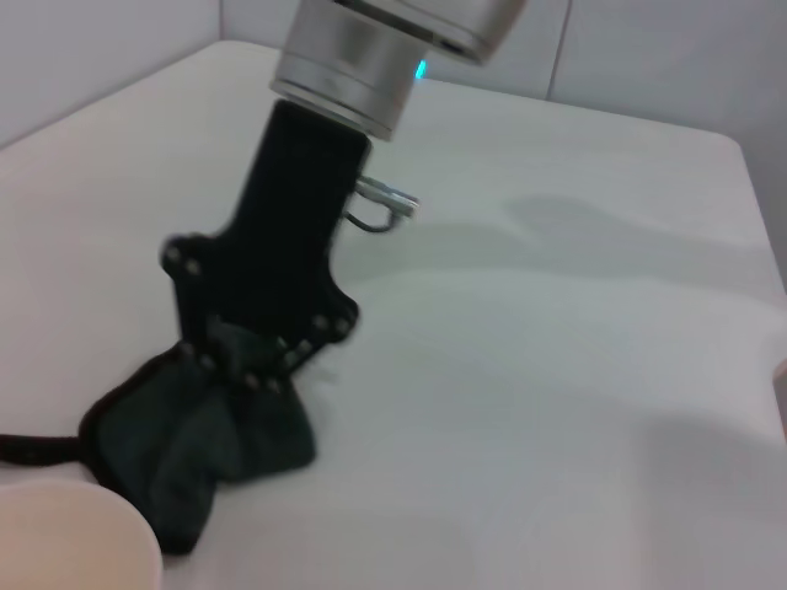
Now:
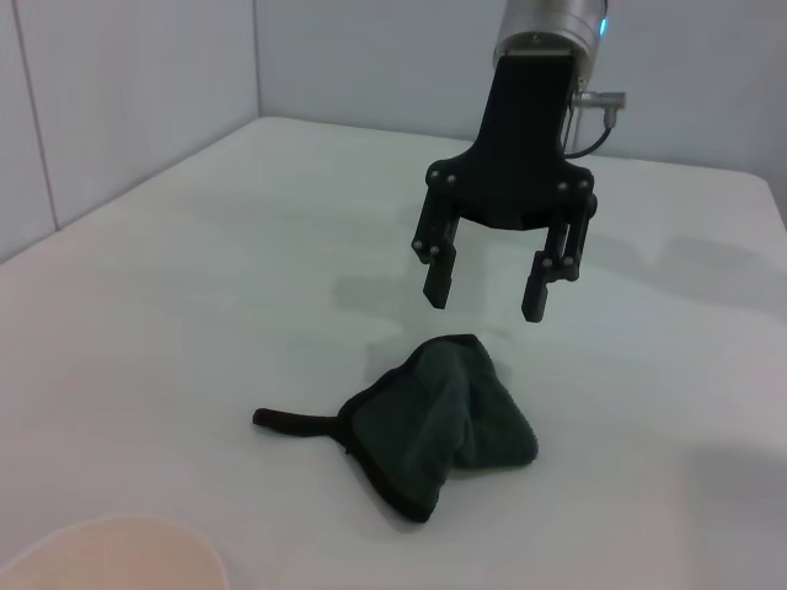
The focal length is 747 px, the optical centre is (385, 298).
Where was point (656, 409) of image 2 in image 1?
[616, 375]
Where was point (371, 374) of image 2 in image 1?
hidden
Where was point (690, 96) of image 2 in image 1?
[670, 49]
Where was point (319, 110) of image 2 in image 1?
[285, 36]
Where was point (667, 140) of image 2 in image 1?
[643, 94]
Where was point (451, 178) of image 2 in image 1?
moved
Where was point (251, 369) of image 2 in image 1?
hidden
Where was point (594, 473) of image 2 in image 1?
[551, 440]
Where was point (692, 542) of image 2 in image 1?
[645, 515]
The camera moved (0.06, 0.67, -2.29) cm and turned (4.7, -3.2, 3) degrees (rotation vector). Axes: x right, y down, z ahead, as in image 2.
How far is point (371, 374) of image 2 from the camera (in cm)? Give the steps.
Same point in image 1: hidden, so can't triangulate
Estimated depth ≈ 47.1 cm
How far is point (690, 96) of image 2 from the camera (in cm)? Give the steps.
Same point in image 1: (670, 49)
Lens distortion: small
Corrected for the turn = (670, 49) rotated by (-4.7, 3.2, -3) degrees = (699, 95)
Shift in x = 699 − 690 = 9 px, too small to triangulate
Estimated depth ≈ 80.9 cm
